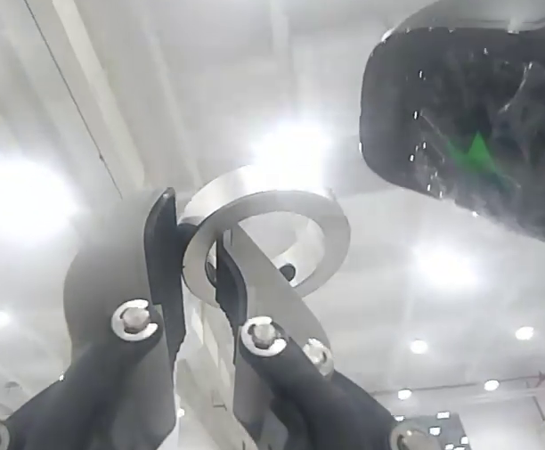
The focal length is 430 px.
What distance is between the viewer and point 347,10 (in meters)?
3.91

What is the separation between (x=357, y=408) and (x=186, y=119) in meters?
4.97

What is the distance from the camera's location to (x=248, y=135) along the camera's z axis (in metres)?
4.95

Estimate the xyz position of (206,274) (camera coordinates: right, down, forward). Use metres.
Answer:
(-0.021, 0.016, 0.134)

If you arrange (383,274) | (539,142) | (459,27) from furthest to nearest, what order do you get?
1. (383,274)
2. (459,27)
3. (539,142)

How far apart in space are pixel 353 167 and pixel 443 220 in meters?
1.33

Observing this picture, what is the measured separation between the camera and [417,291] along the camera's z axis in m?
6.26

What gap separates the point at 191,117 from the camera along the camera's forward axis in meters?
4.77

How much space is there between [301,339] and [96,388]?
4.6 cm

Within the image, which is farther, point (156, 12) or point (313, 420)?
point (156, 12)

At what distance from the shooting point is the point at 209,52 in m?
4.28

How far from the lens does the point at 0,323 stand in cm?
472.9

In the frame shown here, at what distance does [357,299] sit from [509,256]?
77.82 inches

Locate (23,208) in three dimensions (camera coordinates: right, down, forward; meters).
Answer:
(-2.643, -0.185, 4.193)

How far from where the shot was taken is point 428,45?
1.057 ft

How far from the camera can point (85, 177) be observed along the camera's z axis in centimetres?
443.0

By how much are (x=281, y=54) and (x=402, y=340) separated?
4795 mm

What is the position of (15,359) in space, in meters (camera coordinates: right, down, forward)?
(-3.346, 1.775, 5.079)

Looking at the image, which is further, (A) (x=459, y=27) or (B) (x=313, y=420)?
(A) (x=459, y=27)

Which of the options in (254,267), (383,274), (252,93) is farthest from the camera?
(383,274)

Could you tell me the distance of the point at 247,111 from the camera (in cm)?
474.9

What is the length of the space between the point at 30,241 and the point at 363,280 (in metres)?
4.33

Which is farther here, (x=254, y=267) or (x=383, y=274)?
(x=383, y=274)
